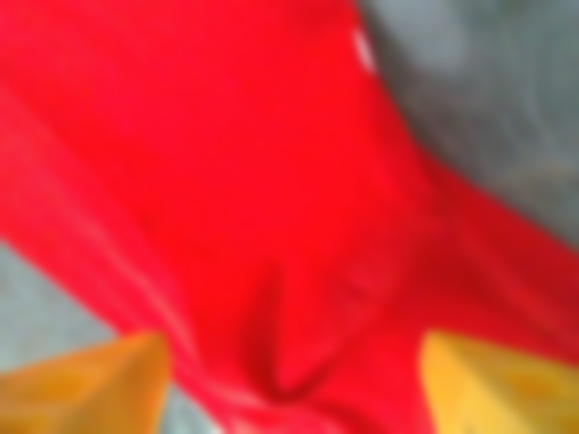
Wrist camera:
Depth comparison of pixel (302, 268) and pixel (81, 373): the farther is pixel (302, 268).
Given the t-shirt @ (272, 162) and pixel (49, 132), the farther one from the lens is pixel (49, 132).
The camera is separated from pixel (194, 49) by 105 mm.
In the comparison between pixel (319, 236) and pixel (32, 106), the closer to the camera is pixel (319, 236).
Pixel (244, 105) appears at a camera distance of 108 mm.
